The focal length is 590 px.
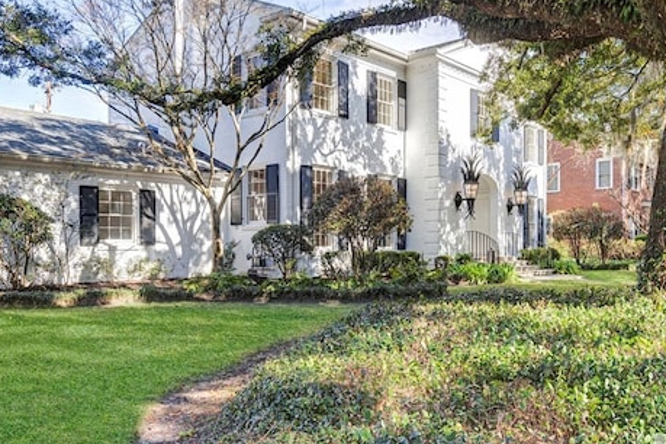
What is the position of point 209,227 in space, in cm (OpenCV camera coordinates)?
(-337, 13, 1633)

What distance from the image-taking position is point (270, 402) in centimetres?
430

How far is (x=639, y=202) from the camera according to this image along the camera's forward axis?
983 inches

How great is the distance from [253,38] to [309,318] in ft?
26.5

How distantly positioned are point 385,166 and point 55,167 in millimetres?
8427

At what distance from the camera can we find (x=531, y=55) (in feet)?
40.8

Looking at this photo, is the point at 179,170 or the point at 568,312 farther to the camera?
the point at 179,170

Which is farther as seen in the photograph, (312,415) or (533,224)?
(533,224)

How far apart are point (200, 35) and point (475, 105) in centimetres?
902

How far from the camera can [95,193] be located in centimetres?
1397

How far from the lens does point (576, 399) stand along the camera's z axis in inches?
138

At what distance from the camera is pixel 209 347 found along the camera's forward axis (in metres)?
7.59

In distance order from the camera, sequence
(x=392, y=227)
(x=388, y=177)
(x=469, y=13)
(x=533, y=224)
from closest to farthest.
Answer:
1. (x=469, y=13)
2. (x=392, y=227)
3. (x=388, y=177)
4. (x=533, y=224)

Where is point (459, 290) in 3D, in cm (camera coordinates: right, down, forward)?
(273, 148, 1296)

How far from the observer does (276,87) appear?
14.1 meters

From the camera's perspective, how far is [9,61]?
10.7 meters

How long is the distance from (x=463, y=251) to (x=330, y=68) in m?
6.87

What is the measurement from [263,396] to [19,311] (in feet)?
25.1

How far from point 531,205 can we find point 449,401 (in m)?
18.5

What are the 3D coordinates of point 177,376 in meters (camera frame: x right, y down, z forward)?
(-1.62, 1.60, 6.32)

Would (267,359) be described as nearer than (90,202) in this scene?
Yes

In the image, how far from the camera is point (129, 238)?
1472cm

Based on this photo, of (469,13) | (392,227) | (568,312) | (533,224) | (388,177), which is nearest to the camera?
(568,312)
